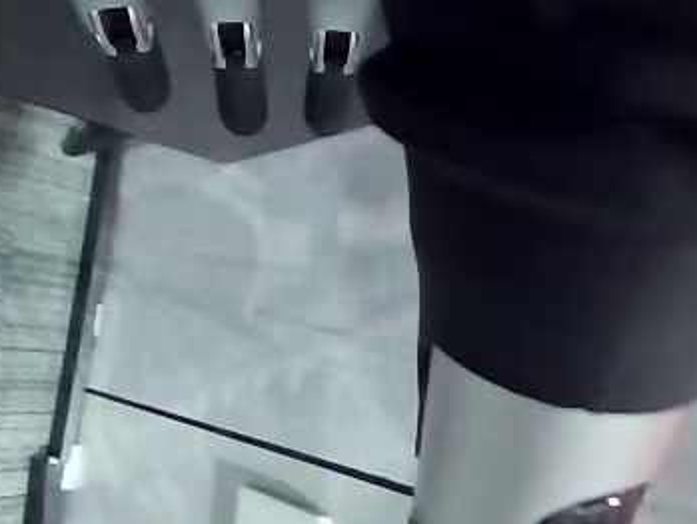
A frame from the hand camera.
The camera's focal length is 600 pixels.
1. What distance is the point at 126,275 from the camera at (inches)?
~25.7 in
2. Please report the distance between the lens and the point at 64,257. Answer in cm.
~68.6 cm
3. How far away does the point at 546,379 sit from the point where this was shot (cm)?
~6.5 cm
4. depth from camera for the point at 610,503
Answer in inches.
~2.8 in
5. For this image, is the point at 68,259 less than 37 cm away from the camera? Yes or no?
no
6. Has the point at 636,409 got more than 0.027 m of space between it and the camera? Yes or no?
yes
